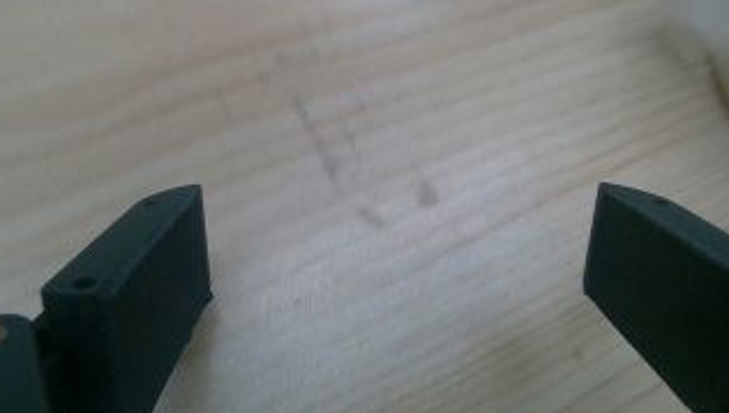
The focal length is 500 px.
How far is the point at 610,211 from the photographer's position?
0.09 meters

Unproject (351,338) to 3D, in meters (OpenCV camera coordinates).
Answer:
(-0.003, 0.030, 0.117)

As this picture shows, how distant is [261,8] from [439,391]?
0.399 feet

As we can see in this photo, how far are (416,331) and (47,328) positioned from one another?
0.257 ft

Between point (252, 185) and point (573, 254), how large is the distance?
0.09 metres

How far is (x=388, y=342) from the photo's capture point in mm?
118

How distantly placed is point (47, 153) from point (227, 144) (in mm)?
45

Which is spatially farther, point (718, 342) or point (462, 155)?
point (462, 155)

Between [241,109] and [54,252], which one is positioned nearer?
[54,252]

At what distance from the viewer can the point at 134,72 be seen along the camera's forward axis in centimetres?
13.7

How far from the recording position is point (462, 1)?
17.0cm

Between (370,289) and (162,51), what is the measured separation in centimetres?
9.0

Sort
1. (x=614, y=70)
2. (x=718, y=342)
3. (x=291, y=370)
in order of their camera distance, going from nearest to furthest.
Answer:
(x=718, y=342), (x=291, y=370), (x=614, y=70)

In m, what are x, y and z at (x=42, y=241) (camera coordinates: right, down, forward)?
(-0.075, 0.008, 0.114)

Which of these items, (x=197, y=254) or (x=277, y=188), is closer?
(x=197, y=254)

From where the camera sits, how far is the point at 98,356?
0.06 m

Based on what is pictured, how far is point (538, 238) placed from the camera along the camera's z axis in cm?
13.6

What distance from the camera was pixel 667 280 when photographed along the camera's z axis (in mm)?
79

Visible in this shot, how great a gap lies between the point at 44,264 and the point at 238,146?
53mm

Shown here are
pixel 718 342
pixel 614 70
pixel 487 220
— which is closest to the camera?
pixel 718 342

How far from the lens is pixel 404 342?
0.12 m

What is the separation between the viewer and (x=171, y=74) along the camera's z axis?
138mm

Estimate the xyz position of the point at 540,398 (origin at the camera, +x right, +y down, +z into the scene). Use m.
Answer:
(0.040, 0.044, 0.118)
